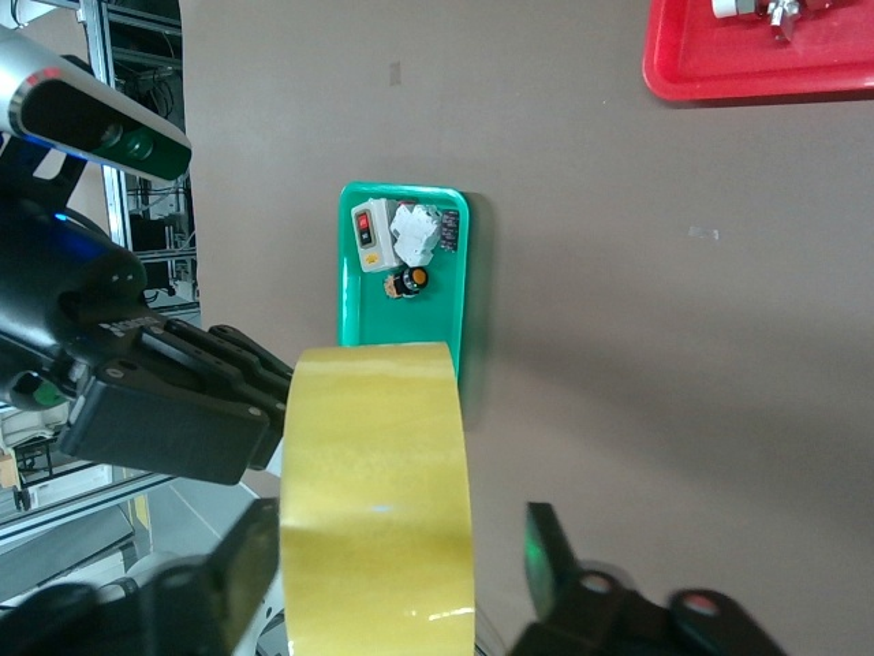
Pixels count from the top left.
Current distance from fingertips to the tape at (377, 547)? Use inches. Roughly 1.1 in.
